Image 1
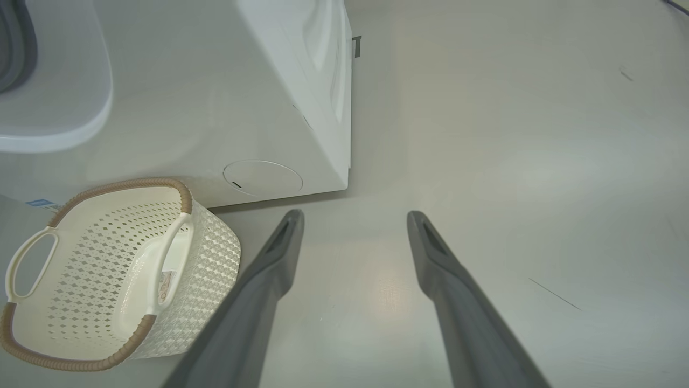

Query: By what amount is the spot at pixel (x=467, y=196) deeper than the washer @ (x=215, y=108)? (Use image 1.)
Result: 0.119 m
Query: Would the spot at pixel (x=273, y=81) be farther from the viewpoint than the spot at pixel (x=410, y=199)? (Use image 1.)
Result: No
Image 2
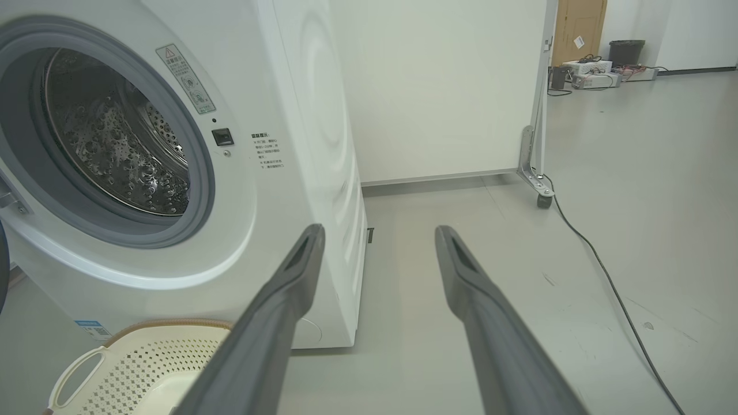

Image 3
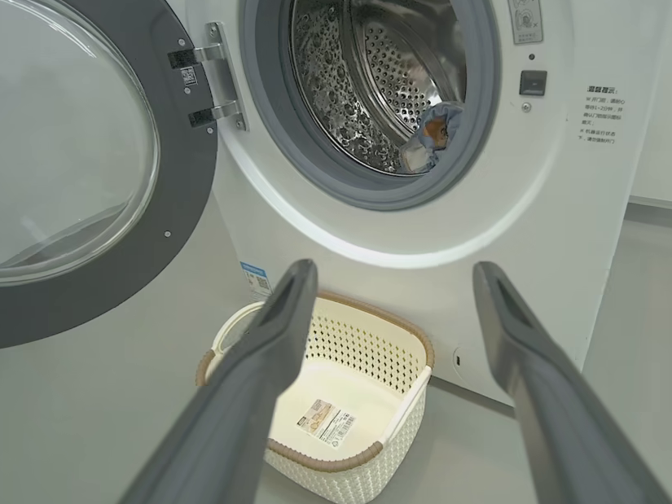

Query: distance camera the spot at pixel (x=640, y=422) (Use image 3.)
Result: 0.522 m
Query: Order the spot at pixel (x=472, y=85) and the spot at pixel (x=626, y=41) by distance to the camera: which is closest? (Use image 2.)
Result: The spot at pixel (x=472, y=85)
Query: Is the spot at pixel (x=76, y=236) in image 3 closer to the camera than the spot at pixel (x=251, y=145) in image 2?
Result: No
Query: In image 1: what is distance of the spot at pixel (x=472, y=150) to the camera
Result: 0.435 m
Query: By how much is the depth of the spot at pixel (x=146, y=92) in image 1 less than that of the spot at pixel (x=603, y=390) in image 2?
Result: 0.206 m
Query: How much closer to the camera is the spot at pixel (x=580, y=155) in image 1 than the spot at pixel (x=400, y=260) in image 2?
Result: 0.428 m
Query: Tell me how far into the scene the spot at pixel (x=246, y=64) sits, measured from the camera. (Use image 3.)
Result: 0.517 m
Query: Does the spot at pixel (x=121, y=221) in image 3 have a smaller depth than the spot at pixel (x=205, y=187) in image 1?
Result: No
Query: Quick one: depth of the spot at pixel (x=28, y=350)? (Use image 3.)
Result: 0.837 m
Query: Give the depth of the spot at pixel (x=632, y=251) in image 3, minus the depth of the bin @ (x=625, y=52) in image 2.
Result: -1.234 m
